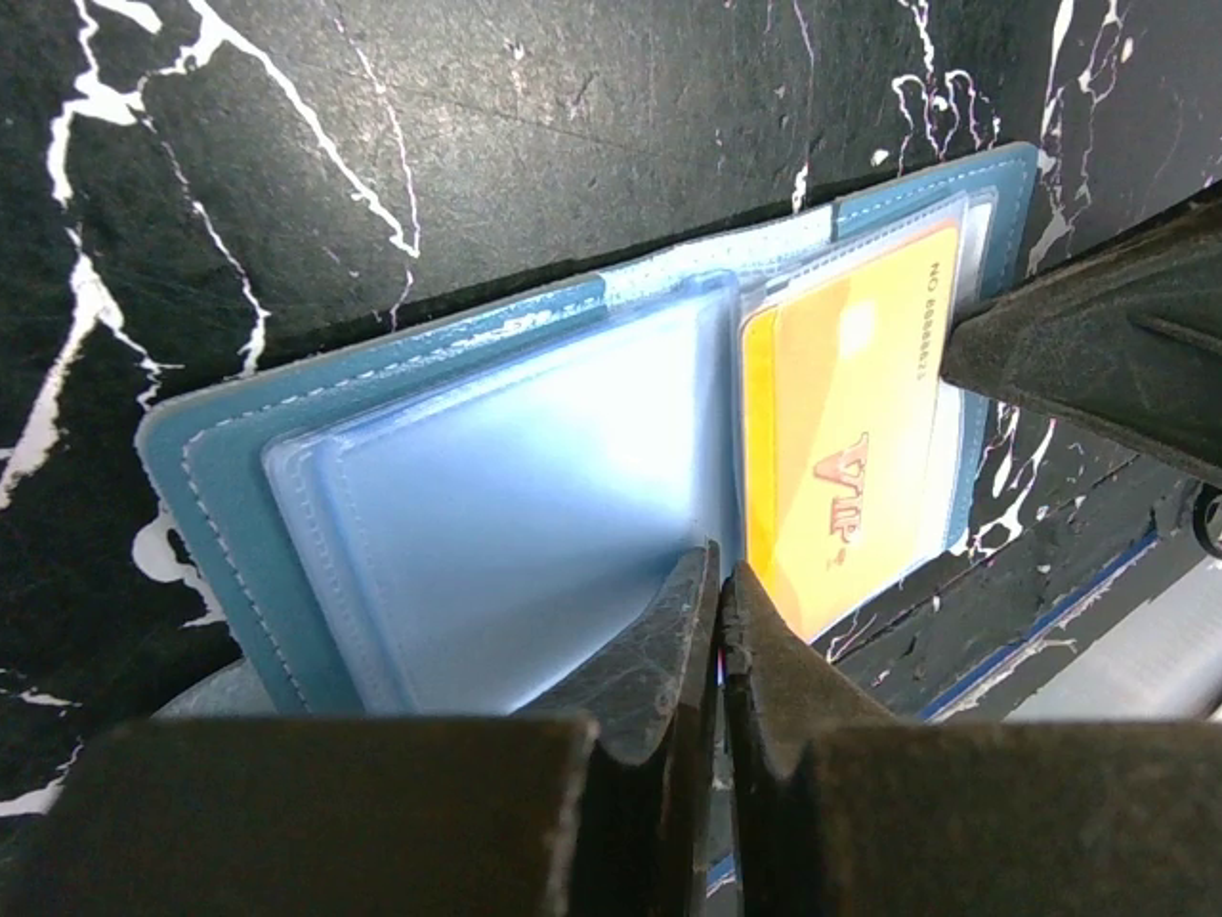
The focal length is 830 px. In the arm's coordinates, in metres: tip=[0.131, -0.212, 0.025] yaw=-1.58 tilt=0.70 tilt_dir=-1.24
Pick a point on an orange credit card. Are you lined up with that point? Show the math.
Orange credit card: pixel (842, 342)
Where the gripper would land if lowered straight down: (676, 529)
Gap right in the picture: about 0.034 m
Gap up in the picture: about 0.031 m
Picture right, in the arm's axes = (cos(yaw), sin(yaw)) = (cos(-1.58), sin(-1.58)) = (-0.009, -1.000)
Picture up, in the arm's axes = (-sin(yaw), cos(yaw)) = (1.000, -0.009)
Move = gap right * picture right + gap up * picture up = 0.034 * (-0.009, -1.000) + 0.031 * (1.000, -0.009) = (0.031, -0.034) m
Goal = tip + move = (0.131, -0.212) + (0.031, -0.034) = (0.162, -0.246) m
Distance to move = sqrt(0.031^2 + (-0.034)^2) = 0.046 m
Lined up (within 0.02 m)? 0.046 >= 0.02, so no
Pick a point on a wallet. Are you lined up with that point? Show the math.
Wallet: pixel (443, 491)
Where the gripper would land if lowered straight down: (676, 529)
Gap right in the picture: about -0.041 m
Gap up in the picture: about 0.035 m
Picture right, in the arm's axes = (cos(yaw), sin(yaw)) = (cos(-1.58), sin(-1.58)) = (-0.009, -1.000)
Picture up, in the arm's axes = (-sin(yaw), cos(yaw)) = (1.000, -0.009)
Move = gap right * picture right + gap up * picture up = -0.041 * (-0.009, -1.000) + 0.035 * (1.000, -0.009) = (0.035, 0.041) m
Goal = tip + move = (0.131, -0.212) + (0.035, 0.041) = (0.166, -0.171) m
Distance to move = sqrt(0.035^2 + 0.041^2) = 0.054 m
Lined up (within 0.02 m)? 0.054 >= 0.02, so no
